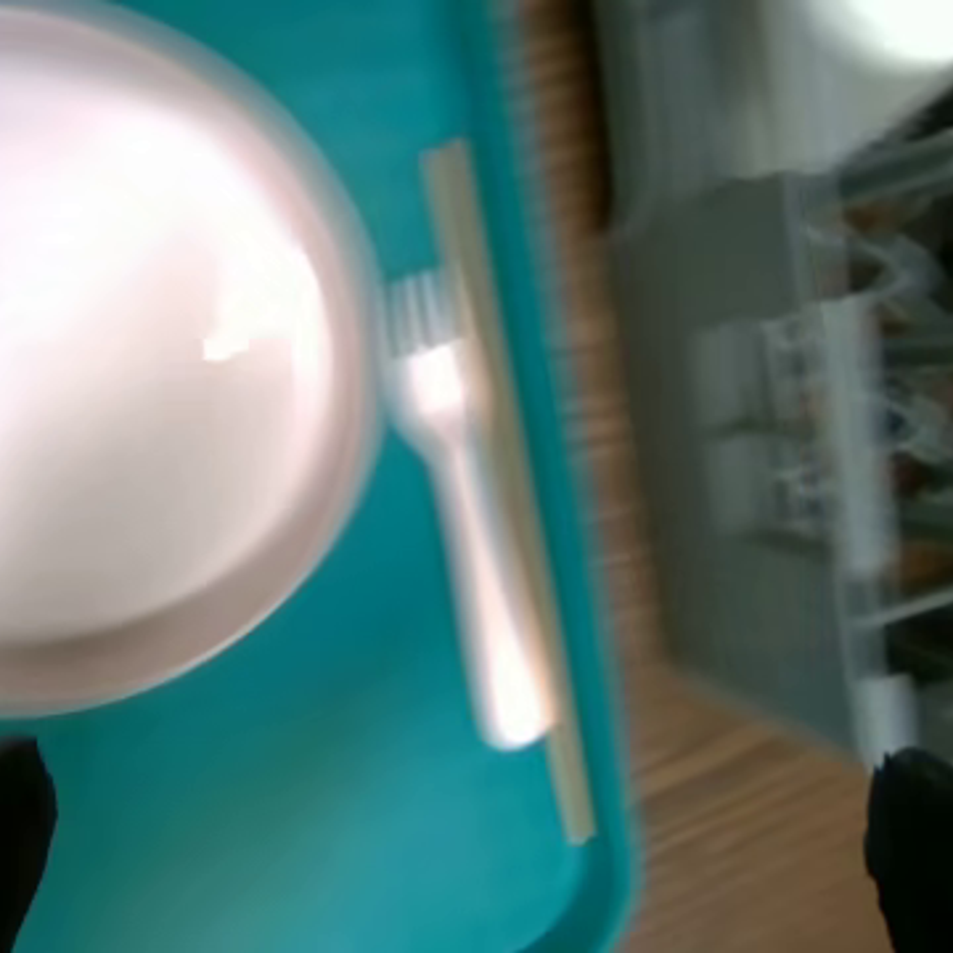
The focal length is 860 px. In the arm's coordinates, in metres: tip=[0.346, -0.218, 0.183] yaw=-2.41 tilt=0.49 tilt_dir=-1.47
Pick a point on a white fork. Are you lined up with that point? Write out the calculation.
White fork: at (440, 387)
Where the gripper would land: (286, 548)
Error right in the picture ≈ 0.048 m
Error up in the picture ≈ 0.051 m
Picture right, in the arm's axes = (cos(yaw), sin(yaw)) = (cos(-2.41), sin(-2.41)) = (-0.744, -0.668)
Picture up, in the arm's axes = (-sin(yaw), cos(yaw)) = (0.668, -0.744)
Move = error right * picture right + error up * picture up = 0.048 * (-0.744, -0.668) + 0.051 * (0.668, -0.744) = (-0.002, -0.070) m
New position = tip + move = (0.346, -0.218) + (-0.002, -0.070) = (0.344, -0.288) m
Length of the move = sqrt((-0.002)^2 + (-0.070)^2) = 0.070 m
Lined up (within 0.02 m)? 0.070 >= 0.02, so no
